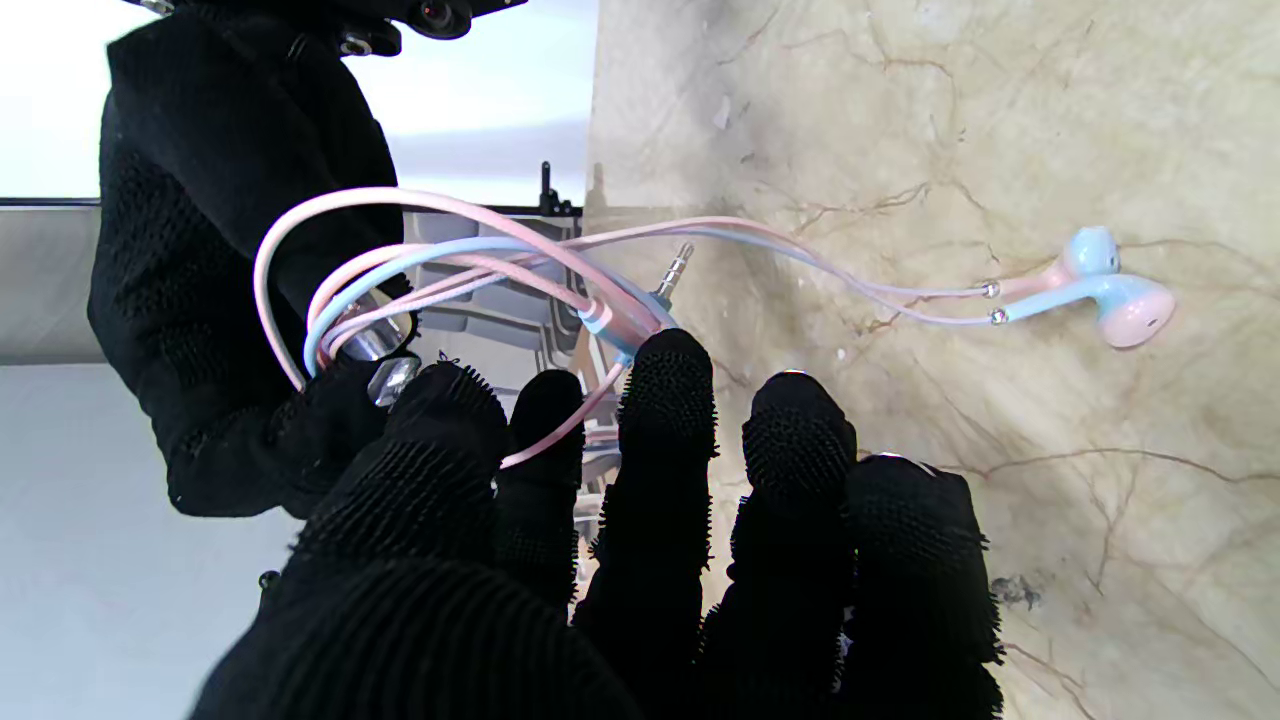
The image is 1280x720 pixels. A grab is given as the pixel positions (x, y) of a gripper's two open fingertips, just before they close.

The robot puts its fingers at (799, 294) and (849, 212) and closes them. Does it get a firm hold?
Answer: Yes

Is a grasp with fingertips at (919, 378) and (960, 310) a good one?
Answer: No

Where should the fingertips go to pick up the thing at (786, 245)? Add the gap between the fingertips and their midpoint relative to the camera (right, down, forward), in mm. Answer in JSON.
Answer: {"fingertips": [[813, 282], [826, 224]], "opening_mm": 28, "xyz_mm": [95, -60, 265]}

